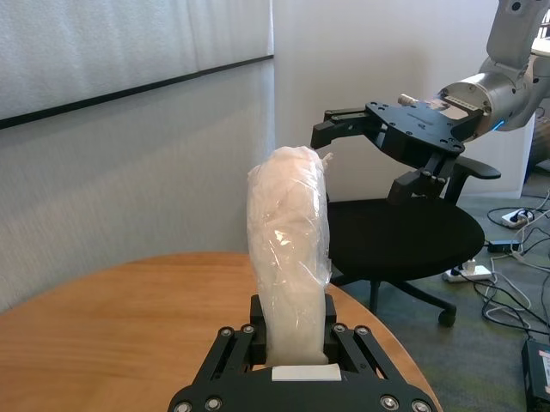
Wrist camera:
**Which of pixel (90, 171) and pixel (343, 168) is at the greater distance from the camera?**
pixel (343, 168)

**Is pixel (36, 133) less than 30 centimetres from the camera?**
no

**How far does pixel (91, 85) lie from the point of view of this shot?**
approximately 54.2 centimetres

